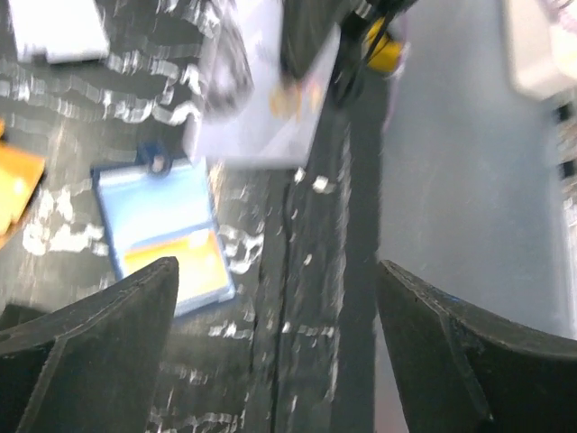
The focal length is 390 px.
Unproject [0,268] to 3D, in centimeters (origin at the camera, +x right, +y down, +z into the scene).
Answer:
(-23.6, 4.2, 31.0)

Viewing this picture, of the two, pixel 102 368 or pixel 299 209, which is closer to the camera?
pixel 102 368

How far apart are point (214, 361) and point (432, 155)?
1.309 feet

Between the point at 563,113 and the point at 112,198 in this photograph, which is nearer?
the point at 112,198

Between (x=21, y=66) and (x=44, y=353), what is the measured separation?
37.9 centimetres

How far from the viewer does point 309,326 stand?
0.422 m

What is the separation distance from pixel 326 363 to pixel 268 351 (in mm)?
68

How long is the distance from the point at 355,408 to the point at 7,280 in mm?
360

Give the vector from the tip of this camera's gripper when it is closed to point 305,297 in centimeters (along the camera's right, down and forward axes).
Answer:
(2.4, 6.9, 27.9)

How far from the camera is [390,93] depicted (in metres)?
0.540

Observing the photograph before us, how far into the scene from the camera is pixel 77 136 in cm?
35.6

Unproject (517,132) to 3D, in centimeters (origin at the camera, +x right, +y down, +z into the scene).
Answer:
(38.2, -14.0, 65.3)

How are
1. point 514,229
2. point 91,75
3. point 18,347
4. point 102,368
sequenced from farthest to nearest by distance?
point 514,229
point 91,75
point 102,368
point 18,347

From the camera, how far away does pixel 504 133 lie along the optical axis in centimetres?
63.5

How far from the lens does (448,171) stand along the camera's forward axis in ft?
1.840

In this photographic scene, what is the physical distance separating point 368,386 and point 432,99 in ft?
1.335

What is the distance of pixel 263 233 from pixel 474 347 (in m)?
0.353

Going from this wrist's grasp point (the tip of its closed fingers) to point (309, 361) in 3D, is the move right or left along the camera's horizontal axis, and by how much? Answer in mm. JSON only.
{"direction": "right", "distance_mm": 28}

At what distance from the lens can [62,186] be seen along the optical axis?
0.342 meters

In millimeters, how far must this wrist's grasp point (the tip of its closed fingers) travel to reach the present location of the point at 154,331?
49

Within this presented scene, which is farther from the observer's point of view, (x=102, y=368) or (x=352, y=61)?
(x=352, y=61)

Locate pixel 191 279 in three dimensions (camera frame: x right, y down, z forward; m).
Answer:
(-0.091, 0.059, 0.364)

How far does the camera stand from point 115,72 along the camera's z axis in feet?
1.253

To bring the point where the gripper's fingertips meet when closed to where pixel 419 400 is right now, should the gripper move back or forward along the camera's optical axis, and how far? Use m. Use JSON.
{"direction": "back", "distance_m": 0.045}

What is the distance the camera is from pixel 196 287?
1.199ft

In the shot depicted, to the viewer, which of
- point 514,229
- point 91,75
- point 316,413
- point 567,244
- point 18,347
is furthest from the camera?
point 567,244

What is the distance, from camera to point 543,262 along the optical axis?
0.616 meters
